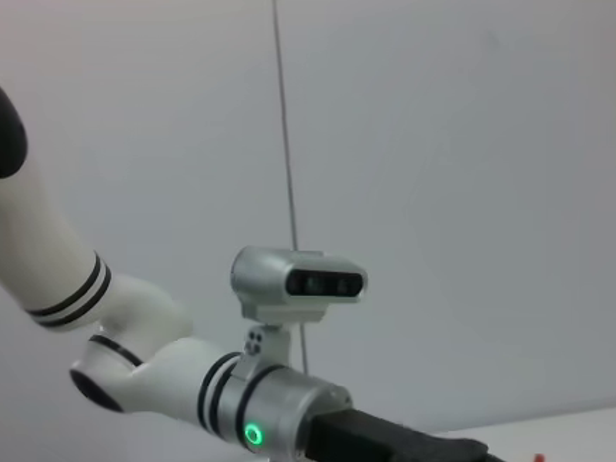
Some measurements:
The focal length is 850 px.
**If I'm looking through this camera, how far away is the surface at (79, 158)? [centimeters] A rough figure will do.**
85 centimetres

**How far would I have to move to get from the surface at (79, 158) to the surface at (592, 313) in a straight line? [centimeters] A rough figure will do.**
59 centimetres

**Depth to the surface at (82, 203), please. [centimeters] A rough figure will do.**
85 centimetres

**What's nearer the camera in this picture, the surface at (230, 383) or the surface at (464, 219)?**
the surface at (230, 383)

